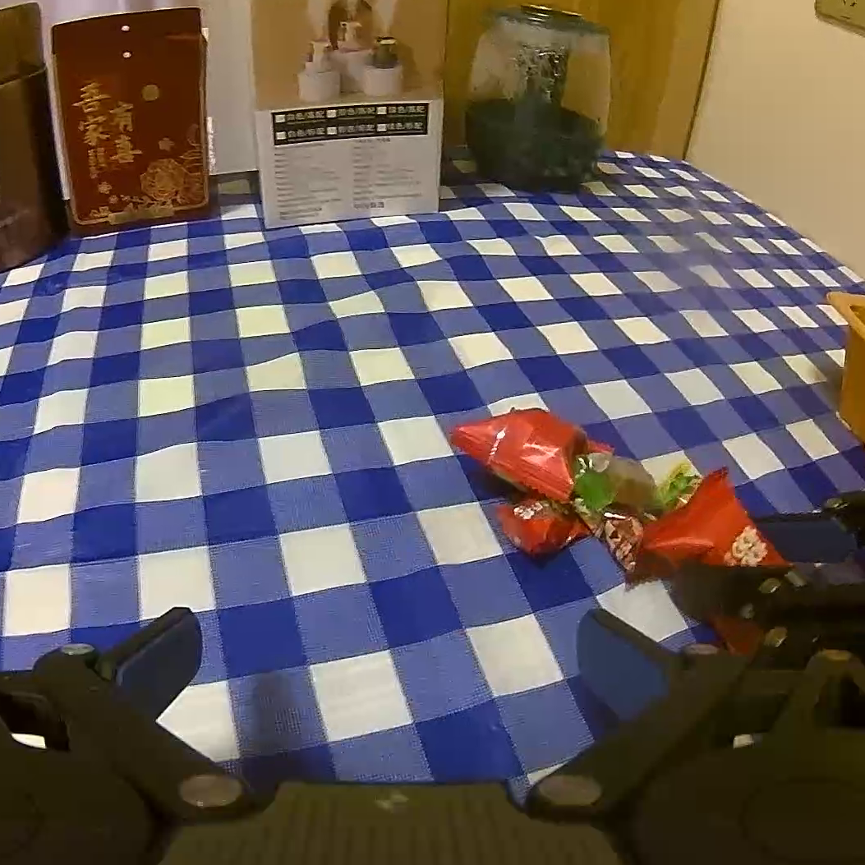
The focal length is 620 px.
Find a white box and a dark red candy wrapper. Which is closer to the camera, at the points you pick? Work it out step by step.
White box: pixel (345, 48), depth ≈ 33.7 cm
Dark red candy wrapper: pixel (536, 526), depth ≈ 22.1 cm
Depths: 22.1 < 33.7
Answer: dark red candy wrapper
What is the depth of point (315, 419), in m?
0.279
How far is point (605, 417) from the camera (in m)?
0.289
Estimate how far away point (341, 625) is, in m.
0.206
